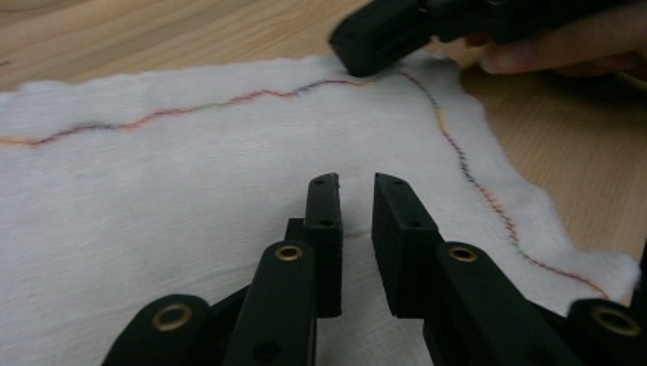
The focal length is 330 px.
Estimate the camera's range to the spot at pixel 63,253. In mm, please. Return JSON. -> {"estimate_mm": 102}
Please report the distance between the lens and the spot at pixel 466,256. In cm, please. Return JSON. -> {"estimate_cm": 6.9}
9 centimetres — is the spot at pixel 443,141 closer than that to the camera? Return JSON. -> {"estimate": false}
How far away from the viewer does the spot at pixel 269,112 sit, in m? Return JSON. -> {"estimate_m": 0.144}
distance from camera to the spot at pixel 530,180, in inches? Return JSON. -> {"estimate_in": 5.7}
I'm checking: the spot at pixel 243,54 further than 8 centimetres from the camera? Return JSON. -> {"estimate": true}
